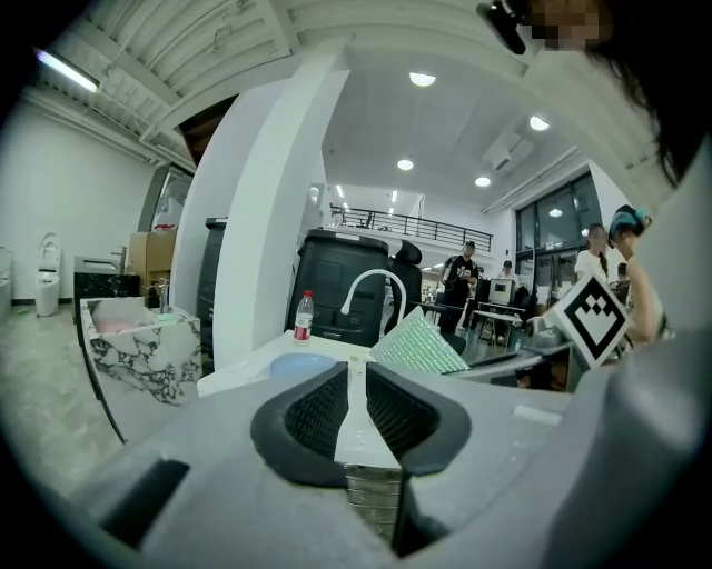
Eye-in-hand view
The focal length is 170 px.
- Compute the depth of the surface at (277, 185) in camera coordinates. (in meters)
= 0.526
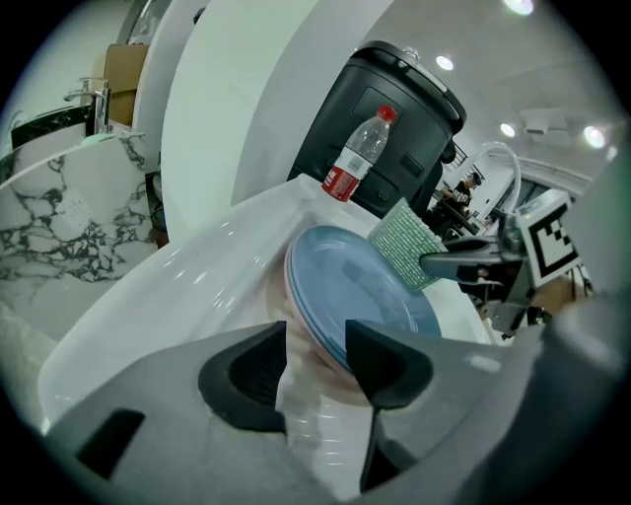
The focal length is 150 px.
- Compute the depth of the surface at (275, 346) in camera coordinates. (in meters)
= 0.073
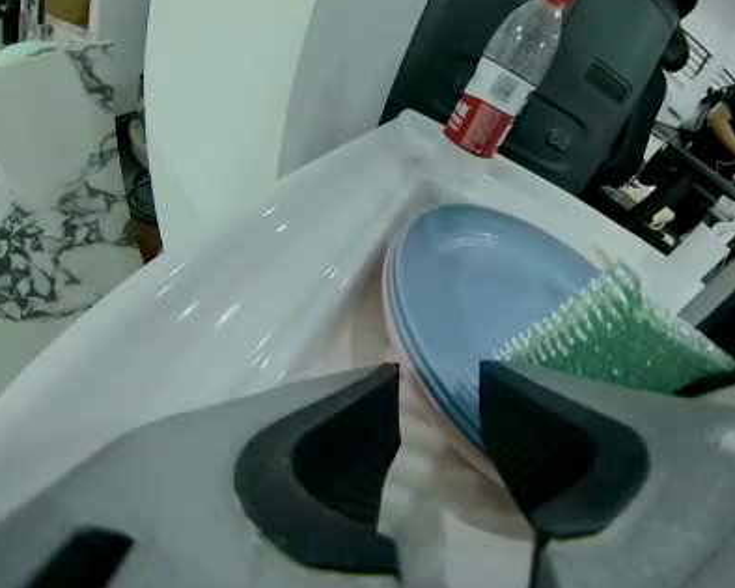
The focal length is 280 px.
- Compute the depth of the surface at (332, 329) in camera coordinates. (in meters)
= 0.140
